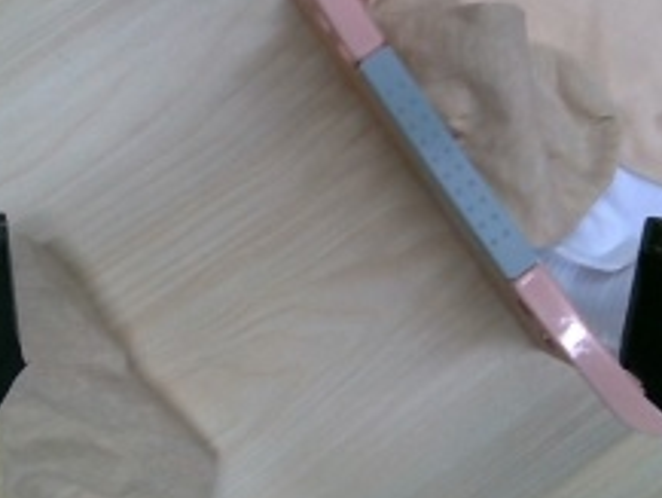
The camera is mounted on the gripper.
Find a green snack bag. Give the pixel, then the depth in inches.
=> I can't spot any green snack bag.
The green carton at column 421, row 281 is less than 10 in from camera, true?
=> I can't answer that: there isn't a green carton in the photo.
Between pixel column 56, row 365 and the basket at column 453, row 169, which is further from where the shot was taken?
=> pixel column 56, row 365
